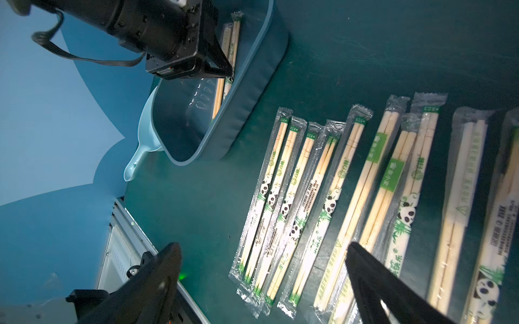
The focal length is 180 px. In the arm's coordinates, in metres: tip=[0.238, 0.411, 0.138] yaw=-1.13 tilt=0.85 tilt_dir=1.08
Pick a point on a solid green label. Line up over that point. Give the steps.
Solid green label: at (381, 137)
Where the gripper would land: (325, 225)
Offset right in the image ≈ 0.059 m
Offset up in the image ≈ 0.081 m
Image right, in the arm's axes = (cos(yaw), sin(yaw)) = (cos(-1.13), sin(-1.13)) = (0.427, -0.904)
Image up, in the arm's axes = (-sin(yaw), cos(yaw)) = (0.904, 0.427)
Move = offset right × image right + offset up × image up = 0.059 × (0.427, -0.904) + 0.081 × (0.904, 0.427) = (0.098, -0.019) m
Target = tip + move = (0.238, 0.411) + (0.098, -0.019) = (0.336, 0.392) m
Length of the move = √(0.098² + (-0.019)²) = 0.100 m
Lined up before the move (within 0.02 m)? 0.100 ≥ 0.02, so no
